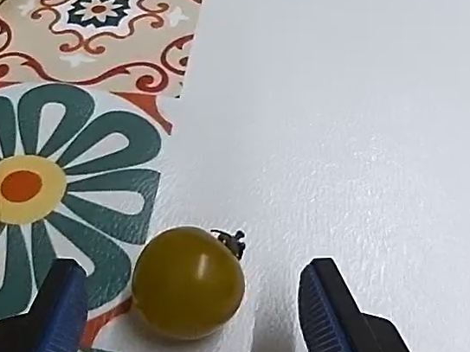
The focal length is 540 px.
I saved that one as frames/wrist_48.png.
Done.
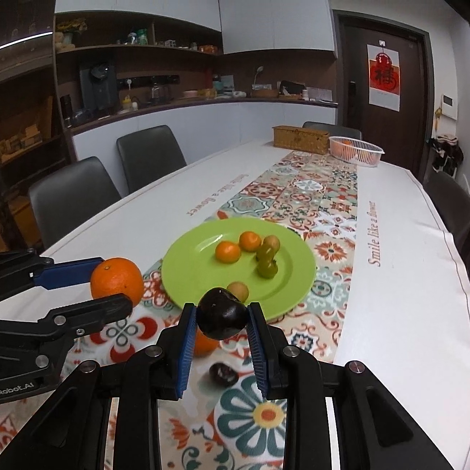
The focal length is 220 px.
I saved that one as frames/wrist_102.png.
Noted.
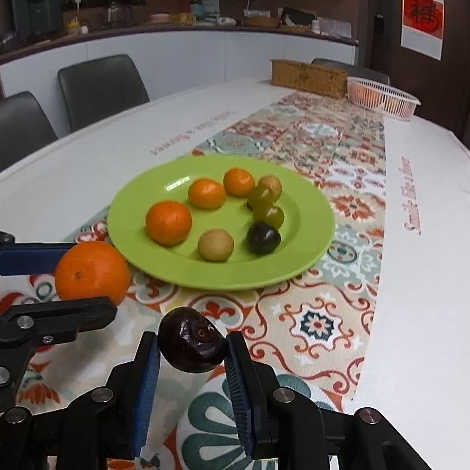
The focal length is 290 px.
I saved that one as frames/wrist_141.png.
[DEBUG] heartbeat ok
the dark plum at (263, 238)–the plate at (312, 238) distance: 0.048 m
